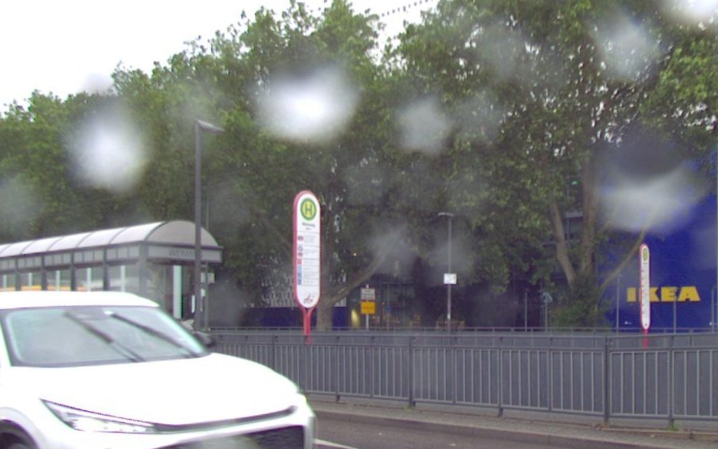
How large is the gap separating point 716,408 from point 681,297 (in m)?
53.3

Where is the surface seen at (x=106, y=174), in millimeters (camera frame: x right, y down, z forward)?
(-14493, -2711, 47463)

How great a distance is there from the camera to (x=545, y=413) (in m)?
9.04

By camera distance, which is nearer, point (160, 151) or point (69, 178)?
point (160, 151)

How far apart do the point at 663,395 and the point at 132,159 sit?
36.1 metres

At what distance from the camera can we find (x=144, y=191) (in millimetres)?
44108

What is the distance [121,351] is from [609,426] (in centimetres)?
503

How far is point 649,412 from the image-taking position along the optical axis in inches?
311

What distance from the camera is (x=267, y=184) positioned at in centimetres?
4282

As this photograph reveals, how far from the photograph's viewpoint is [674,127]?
89.3 ft

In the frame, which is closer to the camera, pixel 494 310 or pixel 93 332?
pixel 93 332

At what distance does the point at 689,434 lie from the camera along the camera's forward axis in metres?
7.45

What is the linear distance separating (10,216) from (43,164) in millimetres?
8022

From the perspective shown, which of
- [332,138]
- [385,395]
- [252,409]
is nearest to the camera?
[252,409]

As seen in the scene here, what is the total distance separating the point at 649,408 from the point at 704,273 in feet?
173

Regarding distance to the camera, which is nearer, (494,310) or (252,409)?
(252,409)

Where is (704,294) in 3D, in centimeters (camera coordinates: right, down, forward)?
(2521, 494, 5561)

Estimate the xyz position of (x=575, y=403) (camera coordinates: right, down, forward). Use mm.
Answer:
(2440, 1947, 8559)

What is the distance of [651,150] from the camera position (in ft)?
111

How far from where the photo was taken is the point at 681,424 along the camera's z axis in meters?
7.75

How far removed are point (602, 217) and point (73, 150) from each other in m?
35.8

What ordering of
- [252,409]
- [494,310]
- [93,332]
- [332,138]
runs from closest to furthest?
[252,409] → [93,332] → [332,138] → [494,310]

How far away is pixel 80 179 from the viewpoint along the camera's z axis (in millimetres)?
55685
